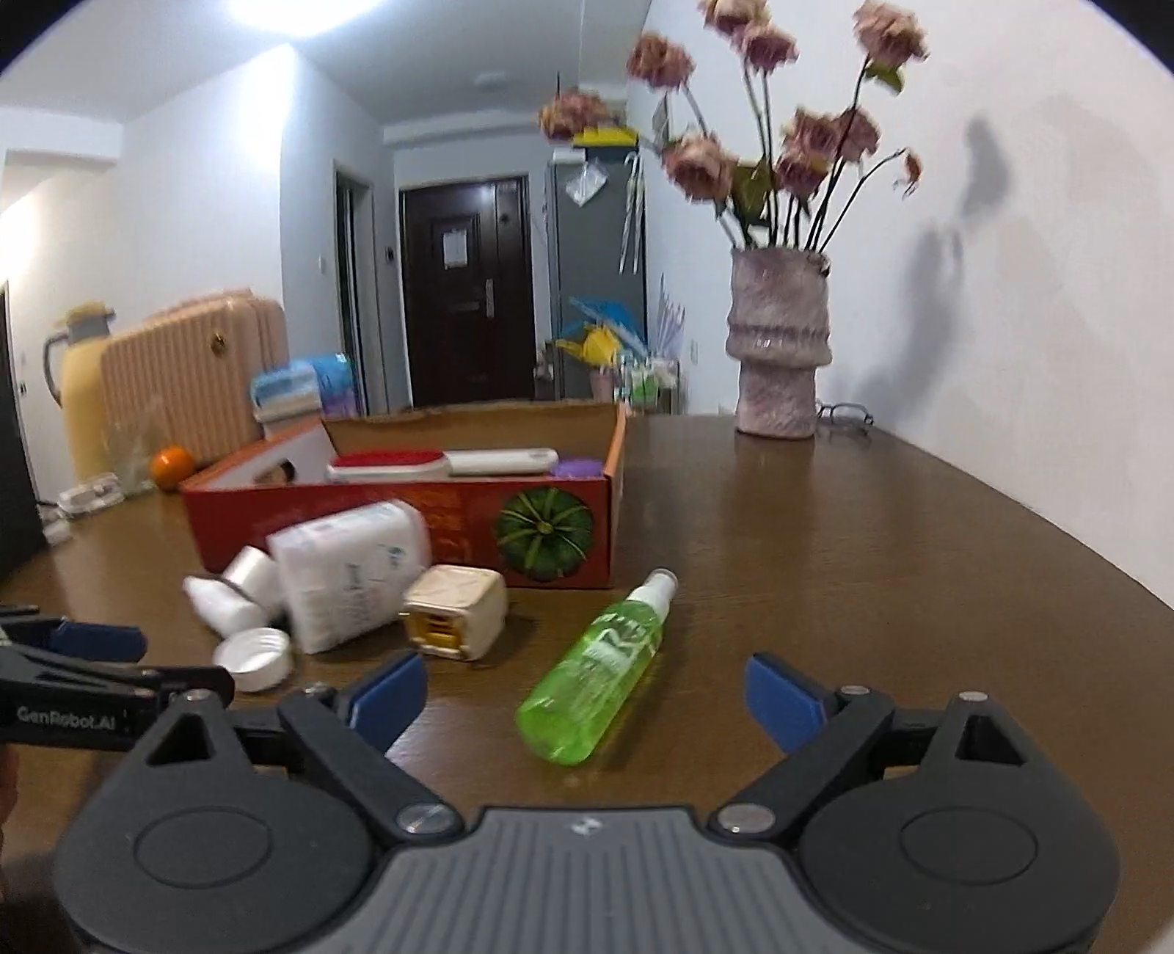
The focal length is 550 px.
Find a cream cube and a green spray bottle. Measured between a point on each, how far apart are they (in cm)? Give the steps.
Cream cube: pixel (456, 613), depth ≈ 25.2 cm
Green spray bottle: pixel (599, 672), depth ≈ 20.9 cm
Gap in the image plane ≈ 6.9 cm
Depth gap = 25.2 − 20.9 = 4.3 cm
Total distance = √(gap in the image plane² + depth gap²) = √(6.9² + 4.3²) = 8.1 cm
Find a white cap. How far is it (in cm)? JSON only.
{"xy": [254, 661], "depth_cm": 23.3}
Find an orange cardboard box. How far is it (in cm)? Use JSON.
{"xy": [470, 529], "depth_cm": 31.7}
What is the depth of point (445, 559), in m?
0.327
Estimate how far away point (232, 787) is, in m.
0.053
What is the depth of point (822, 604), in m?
0.298
